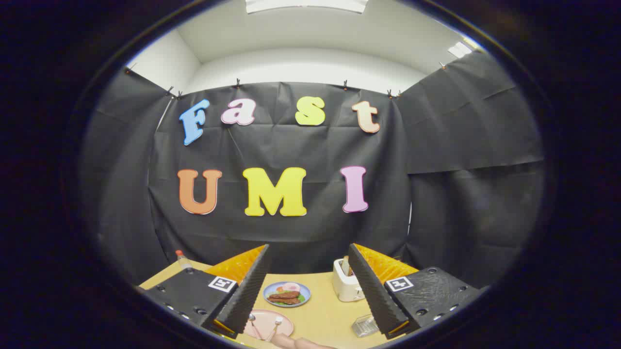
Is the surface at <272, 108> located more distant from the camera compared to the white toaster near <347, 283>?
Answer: yes
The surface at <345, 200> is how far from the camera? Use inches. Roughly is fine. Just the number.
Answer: 36
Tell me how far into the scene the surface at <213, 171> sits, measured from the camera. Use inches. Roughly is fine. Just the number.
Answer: 31
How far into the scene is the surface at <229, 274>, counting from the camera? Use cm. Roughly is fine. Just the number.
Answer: 7
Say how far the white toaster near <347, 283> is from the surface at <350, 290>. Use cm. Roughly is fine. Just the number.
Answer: 4
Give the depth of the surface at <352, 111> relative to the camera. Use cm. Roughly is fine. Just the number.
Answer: 101
